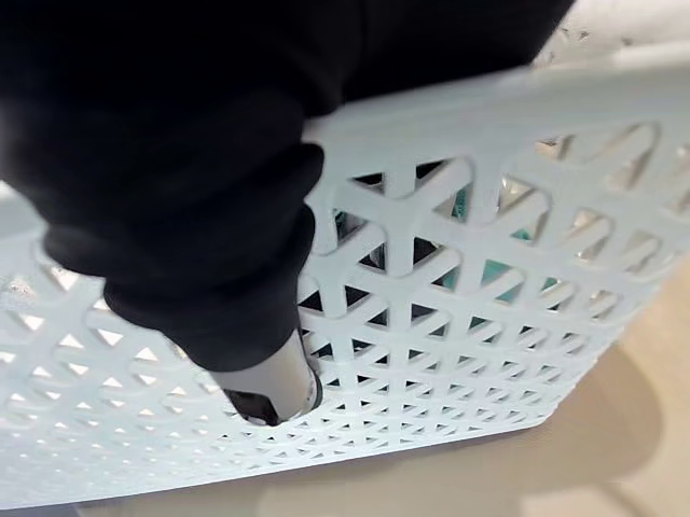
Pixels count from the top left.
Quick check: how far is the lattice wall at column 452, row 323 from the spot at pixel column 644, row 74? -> Around 79mm.
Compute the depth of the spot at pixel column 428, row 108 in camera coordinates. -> That's 68mm.
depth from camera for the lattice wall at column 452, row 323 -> 113mm.
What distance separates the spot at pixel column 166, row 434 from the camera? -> 140mm.
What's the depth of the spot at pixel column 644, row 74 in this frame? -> The camera is 68mm from the spot at pixel column 644, row 74.
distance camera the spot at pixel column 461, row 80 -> 67mm.
